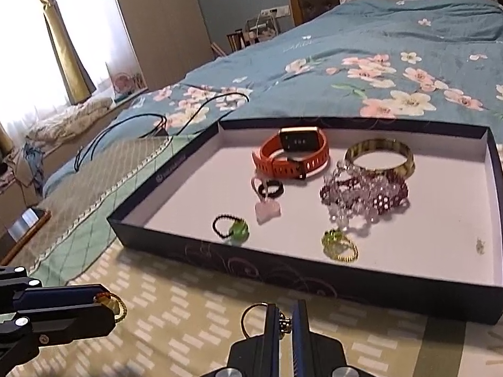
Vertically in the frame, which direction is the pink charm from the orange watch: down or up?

down

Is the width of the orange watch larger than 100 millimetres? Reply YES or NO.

NO

